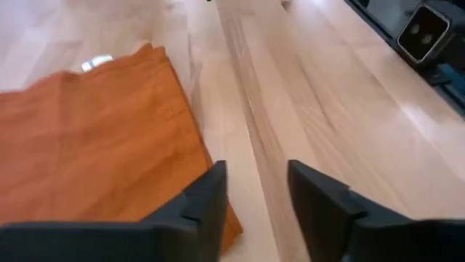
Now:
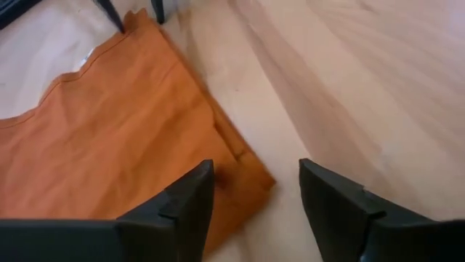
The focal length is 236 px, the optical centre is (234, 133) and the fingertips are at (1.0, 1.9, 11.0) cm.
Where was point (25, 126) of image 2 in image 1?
[4, 107]
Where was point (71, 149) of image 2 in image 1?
[59, 150]
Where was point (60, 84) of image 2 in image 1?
[60, 81]
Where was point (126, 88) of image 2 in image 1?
[130, 111]
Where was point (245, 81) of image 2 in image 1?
[235, 144]
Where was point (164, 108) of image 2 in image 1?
[165, 145]
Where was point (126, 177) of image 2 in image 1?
[116, 194]
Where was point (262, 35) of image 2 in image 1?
[255, 113]
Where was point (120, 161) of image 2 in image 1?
[114, 178]
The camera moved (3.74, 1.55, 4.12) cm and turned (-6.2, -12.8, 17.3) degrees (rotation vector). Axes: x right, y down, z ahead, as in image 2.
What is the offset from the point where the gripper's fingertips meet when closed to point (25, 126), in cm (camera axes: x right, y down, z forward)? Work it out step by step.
Same point in image 1: (4, 107)
Lens distortion: small
Without the rotation = (4, 107) rotated by (6.2, 12.8, -17.3) degrees = (87, 139)
Shift in x = 87 - 25 = 62 px
Pixels from centre = 87 - 234 = -147 px
Depth = (focal length · move right - pixels from centre · move ahead) / shift = (236 · 3.74 - (-147) · 4.12) / 62 = (882.64 - (-605.64)) / 62 = 1488.28 / 62 = 24.0 cm
Right of the camera ≈ -21.6 cm
Down from the camera ≈ -0.7 cm
Offset = (right, down, depth) - fingertips = (-21.6, -0.7, 24.0) - (1.0, 1.9, 11.0) = (-22.6, -2.6, 13.0) cm
Is that point where the fingertips would close? no
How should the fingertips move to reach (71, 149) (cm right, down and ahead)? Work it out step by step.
Same point in image 1: (59, 150)
Lens distortion: small
Without the rotation = (59, 150) rotated by (6.2, 12.8, -17.3) degrees = (138, 162)
Shift in x = 138 - 71 = 67 px
Pixels from centre = 138 - 234 = -96 px
Depth = (focal length · move right - pixels from centre · move ahead) / shift = (236 · 3.74 - (-96) · 4.12) / 67 = (882.64 - (-395.52)) / 67 = 1278.16 / 67 = 19.1 cm
Right of the camera ≈ -13.4 cm
Down from the camera ≈ 1.3 cm
Offset = (right, down, depth) - fingertips = (-13.4, 1.3, 19.1) - (1.0, 1.9, 11.0) = (-14.4, -0.6, 8.1) cm
Is that point where the fingertips would close? no
